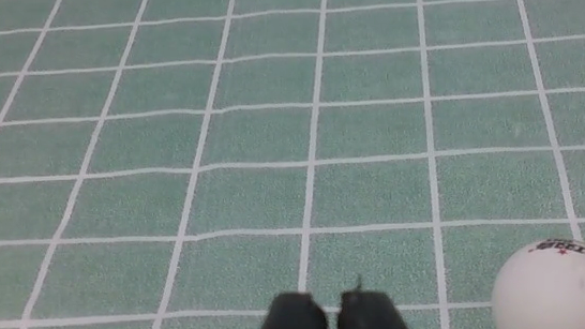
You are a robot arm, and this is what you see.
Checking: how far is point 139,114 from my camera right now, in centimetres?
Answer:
It's about 40.2cm away.
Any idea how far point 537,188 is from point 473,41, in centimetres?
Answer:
Roughly 9.9cm.
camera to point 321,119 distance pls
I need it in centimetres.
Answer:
Point 321,119 sits about 38.9cm away.
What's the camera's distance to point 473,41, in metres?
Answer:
Roughly 0.424m.
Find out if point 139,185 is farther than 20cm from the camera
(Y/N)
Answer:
Y
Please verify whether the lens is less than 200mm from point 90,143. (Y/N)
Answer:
N
